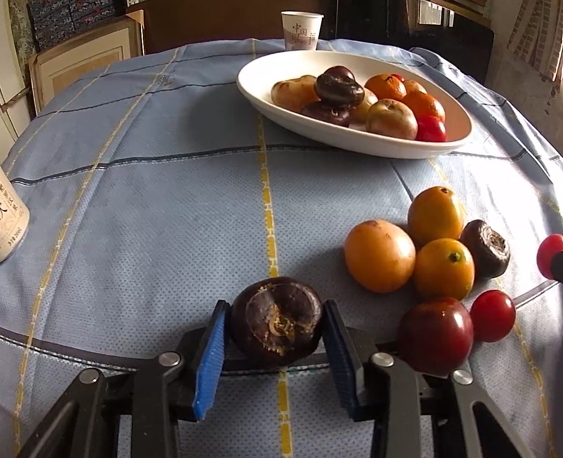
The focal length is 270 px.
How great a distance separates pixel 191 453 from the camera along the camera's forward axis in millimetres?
85

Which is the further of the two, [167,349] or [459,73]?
[459,73]

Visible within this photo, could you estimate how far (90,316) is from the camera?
12.4 centimetres

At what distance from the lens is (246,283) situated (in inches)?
5.68

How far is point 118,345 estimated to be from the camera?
116 millimetres

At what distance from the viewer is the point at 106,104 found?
300 mm

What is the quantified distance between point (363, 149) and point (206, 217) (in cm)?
12.3

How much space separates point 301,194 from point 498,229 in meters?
0.17

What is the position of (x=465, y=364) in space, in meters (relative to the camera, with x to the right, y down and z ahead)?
(0.101, 0.072, 0.111)

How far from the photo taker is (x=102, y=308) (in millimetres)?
129

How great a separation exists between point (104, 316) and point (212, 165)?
0.14m

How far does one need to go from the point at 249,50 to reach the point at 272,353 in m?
0.52

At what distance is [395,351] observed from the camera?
0.12 meters

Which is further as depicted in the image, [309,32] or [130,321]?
[309,32]

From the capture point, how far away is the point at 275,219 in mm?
172

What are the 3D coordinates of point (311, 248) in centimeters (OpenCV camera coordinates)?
(1.7, 1.1, 16.0)

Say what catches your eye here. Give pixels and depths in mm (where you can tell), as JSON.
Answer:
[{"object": "small tomato", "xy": [492, 316], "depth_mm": 108}, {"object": "dark red plum", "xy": [436, 333], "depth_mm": 95}, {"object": "paper cup", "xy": [301, 30], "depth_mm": 373}, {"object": "dark purple-brown water chestnut", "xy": [278, 320]}, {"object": "white oval bowl", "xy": [390, 148], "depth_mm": 181}]

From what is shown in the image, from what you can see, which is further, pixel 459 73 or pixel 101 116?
pixel 459 73
